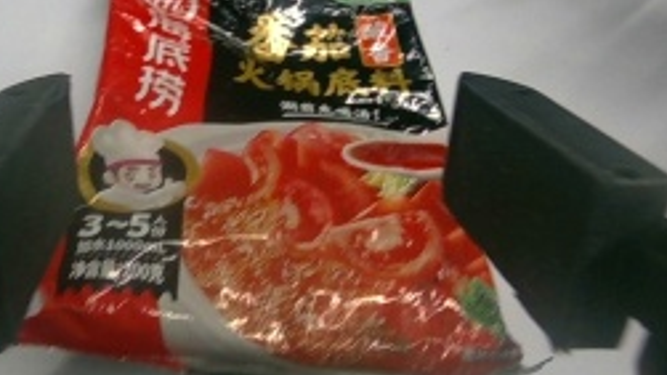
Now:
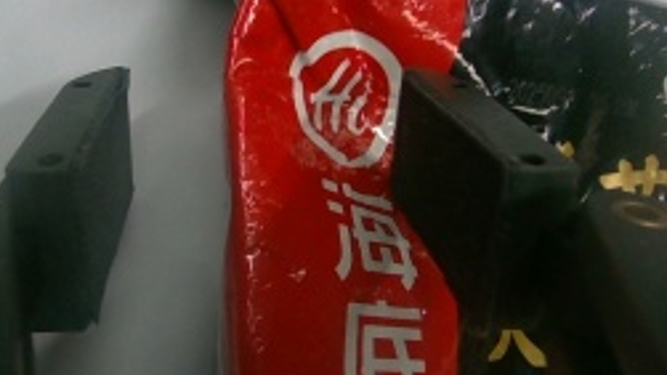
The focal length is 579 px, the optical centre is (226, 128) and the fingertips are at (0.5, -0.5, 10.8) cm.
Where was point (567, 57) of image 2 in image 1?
out of view
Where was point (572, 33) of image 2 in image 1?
out of view
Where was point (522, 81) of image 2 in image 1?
out of view
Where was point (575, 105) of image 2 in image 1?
out of view
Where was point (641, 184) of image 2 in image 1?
[328, 34]
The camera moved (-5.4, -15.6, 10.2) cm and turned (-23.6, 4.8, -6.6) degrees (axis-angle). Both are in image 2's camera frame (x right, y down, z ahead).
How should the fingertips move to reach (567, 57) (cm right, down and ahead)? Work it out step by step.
Match in image 1: out of view, so can't triangulate
Estimated depth: about 11.5 cm
Right of the camera = (x - centre x) * depth / focal length = (567 - 226) * 11.5 / 579 = 6.8 cm
Down from the camera = (y - centre y) * depth / focal length = (57 - 128) * 11.5 / 579 = -1.4 cm
Offset = (right, down, depth) - fingertips = (6.8, -1.4, 11.5) - (0.5, -0.5, 10.8) = (6.3, -0.9, 0.7) cm
Would closing now pinch that exact spot? no
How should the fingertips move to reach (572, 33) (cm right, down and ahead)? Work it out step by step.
Match in image 1: out of view, so can't triangulate
Estimated depth: about 11.5 cm
Right of the camera = (x - centre x) * depth / focal length = (572 - 226) * 11.5 / 579 = 6.9 cm
Down from the camera = (y - centre y) * depth / focal length = (33 - 128) * 11.5 / 579 = -1.9 cm
Offset = (right, down, depth) - fingertips = (6.9, -1.9, 11.5) - (0.5, -0.5, 10.8) = (6.4, -1.4, 0.7) cm
Would closing now pinch that exact spot? no
